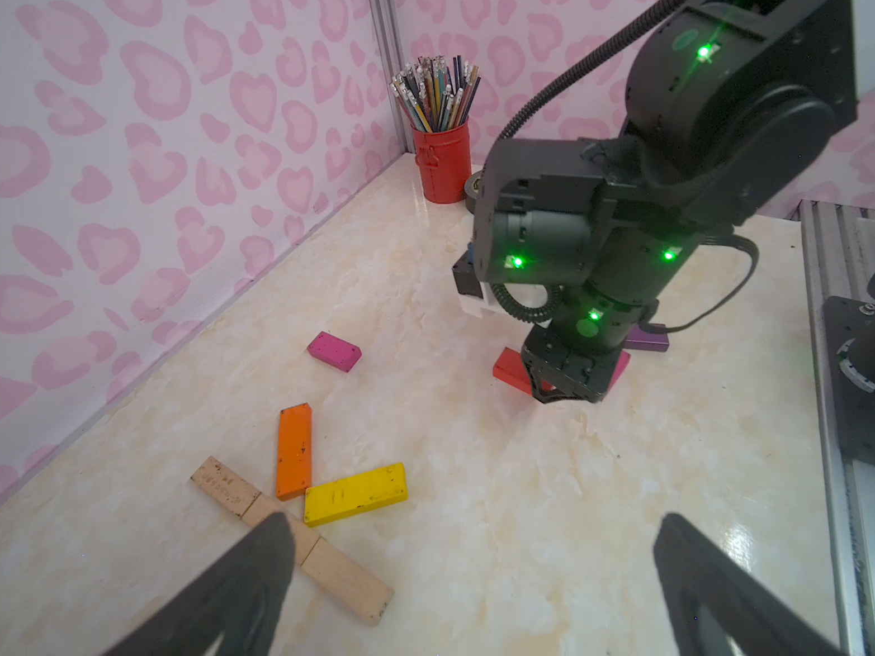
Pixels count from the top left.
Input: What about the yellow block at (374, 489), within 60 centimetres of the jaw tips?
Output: yep
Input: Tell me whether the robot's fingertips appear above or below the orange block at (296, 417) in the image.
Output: below
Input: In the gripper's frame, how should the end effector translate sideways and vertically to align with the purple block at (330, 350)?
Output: 17.2 centimetres to the left, then 14.8 centimetres down
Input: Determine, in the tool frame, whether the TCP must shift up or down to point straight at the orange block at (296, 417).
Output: down
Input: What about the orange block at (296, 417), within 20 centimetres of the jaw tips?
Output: nope
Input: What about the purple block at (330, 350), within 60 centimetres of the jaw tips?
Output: yep
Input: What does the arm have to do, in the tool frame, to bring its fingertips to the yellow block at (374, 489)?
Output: 9.0 centimetres to the left, then 19.7 centimetres down, then 17.7 centimetres forward
